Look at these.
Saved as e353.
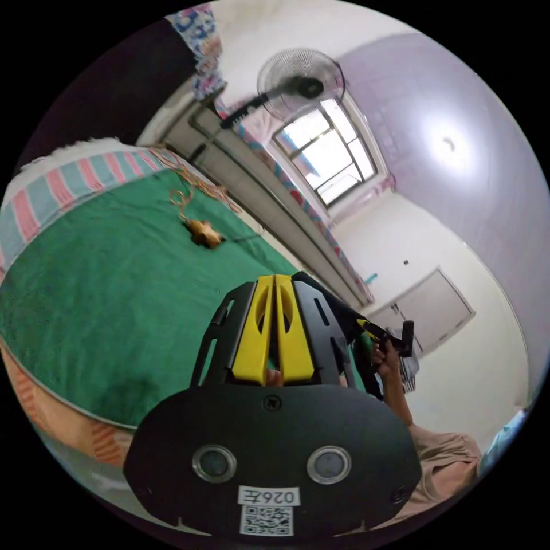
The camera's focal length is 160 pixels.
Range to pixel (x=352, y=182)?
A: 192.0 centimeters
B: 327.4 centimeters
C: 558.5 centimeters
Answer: B
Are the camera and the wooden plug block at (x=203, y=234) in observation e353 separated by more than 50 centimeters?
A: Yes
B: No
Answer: B
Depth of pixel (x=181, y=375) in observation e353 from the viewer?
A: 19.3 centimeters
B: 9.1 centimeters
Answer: A
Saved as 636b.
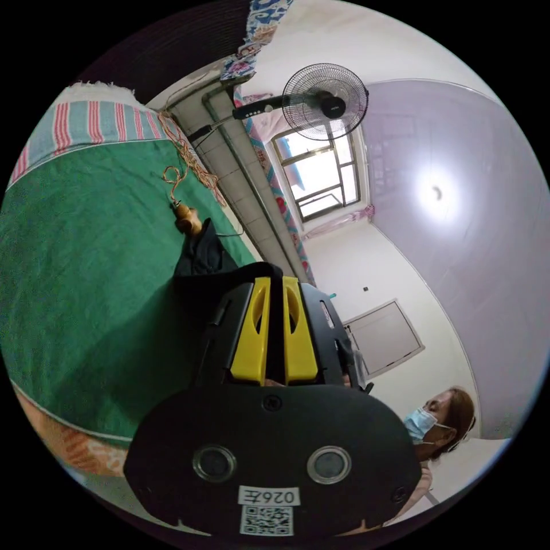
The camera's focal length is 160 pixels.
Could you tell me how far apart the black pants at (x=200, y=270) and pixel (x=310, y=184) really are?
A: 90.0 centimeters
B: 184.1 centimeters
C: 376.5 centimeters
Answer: C
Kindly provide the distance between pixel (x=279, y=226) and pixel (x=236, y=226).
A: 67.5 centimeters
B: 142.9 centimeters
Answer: A
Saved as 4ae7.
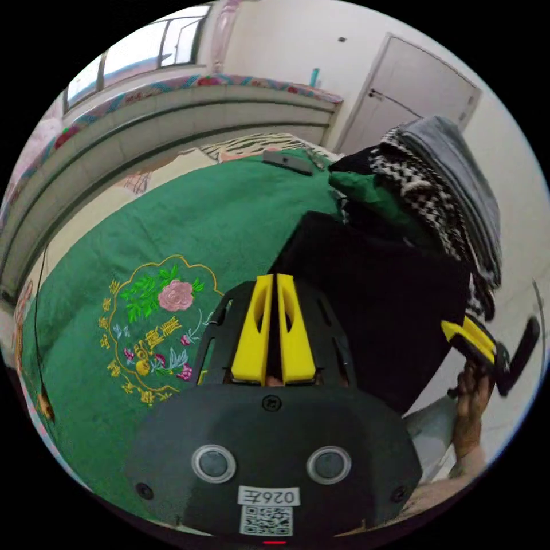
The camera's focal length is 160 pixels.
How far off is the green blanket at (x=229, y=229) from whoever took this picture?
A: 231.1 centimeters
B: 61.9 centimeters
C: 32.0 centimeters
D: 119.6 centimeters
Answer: C
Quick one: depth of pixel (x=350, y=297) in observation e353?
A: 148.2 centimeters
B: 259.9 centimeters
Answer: B
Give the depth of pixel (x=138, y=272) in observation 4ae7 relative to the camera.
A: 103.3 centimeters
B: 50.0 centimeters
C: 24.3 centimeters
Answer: C
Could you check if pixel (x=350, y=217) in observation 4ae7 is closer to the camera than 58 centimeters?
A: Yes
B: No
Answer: A
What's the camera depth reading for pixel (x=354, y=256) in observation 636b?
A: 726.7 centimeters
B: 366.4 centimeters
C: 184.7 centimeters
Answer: B
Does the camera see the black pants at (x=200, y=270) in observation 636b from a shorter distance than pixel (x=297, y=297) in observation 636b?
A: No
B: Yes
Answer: A
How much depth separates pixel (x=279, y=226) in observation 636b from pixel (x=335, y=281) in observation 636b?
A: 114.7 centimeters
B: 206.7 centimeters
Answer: B
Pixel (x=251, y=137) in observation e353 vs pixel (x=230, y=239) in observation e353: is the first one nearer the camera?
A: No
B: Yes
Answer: A
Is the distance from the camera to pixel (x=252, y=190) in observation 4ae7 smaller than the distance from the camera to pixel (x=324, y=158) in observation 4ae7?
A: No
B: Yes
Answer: B
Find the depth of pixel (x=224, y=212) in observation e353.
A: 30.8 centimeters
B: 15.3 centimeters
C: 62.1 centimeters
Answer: C
